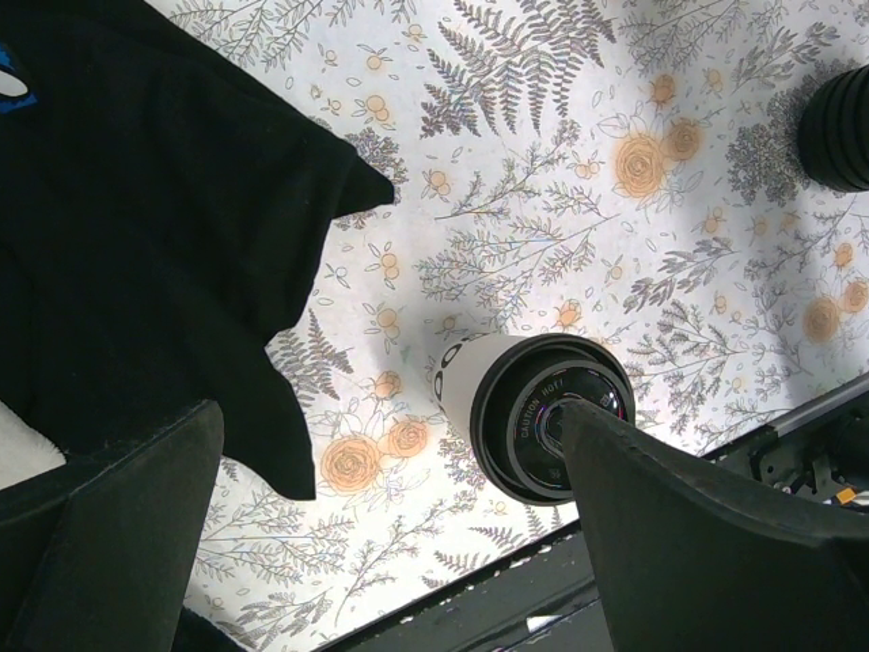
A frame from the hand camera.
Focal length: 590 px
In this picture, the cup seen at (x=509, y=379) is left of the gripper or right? right
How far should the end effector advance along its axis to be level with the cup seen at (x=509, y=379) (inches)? 3.2
